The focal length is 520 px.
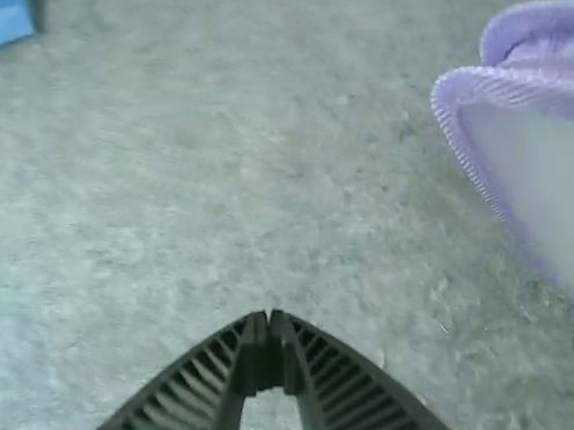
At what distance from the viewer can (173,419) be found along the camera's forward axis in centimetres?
8.9

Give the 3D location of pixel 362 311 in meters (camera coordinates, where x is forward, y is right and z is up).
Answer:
(0.274, 0.040, -0.051)

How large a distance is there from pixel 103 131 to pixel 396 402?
24.7 cm

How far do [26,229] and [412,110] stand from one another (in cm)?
22.0

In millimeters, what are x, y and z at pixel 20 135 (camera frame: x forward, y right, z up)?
(293, -145, 43)

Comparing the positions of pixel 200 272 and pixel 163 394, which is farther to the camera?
pixel 200 272

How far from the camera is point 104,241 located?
11.48 inches

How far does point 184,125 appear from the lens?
0.290 meters

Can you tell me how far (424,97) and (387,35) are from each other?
0.038 meters

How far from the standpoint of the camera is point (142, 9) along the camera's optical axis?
28.7 cm

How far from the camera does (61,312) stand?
29.1 cm

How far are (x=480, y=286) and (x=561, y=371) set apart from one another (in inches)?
2.24

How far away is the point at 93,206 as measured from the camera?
0.960 ft

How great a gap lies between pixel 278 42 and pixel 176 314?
0.157 meters

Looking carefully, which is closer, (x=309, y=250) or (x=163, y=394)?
(x=163, y=394)

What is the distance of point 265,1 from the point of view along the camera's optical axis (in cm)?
28.6

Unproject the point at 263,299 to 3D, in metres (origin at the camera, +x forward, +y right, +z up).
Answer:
(0.279, -0.013, -0.045)

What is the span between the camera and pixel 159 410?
0.300 ft

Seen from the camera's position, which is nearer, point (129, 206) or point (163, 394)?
point (163, 394)

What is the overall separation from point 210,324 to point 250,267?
3.8cm

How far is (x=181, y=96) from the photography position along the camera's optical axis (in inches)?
11.42
